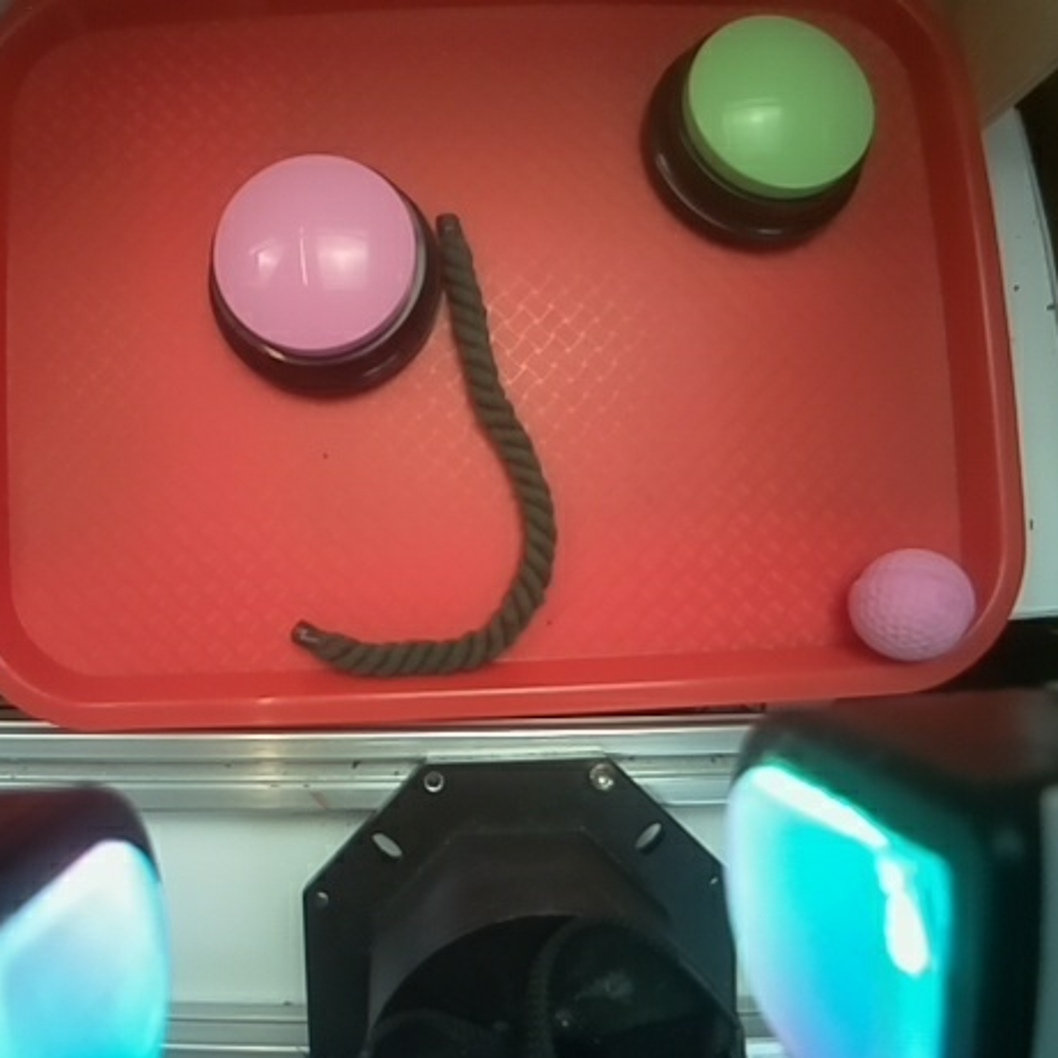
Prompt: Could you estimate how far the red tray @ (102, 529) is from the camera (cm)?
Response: 29.2cm

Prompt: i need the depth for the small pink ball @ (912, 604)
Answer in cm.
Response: 25.9cm

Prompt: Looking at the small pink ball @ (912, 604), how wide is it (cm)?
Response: 4.2cm

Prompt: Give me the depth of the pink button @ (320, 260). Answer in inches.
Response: 10.3in

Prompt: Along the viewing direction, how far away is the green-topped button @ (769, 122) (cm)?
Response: 26.1cm

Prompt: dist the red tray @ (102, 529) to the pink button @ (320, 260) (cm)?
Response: 13.3cm

